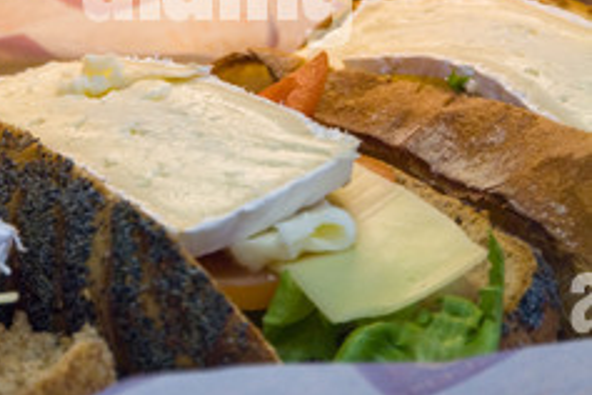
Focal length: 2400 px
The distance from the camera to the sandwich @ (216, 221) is 49.3 centimeters.
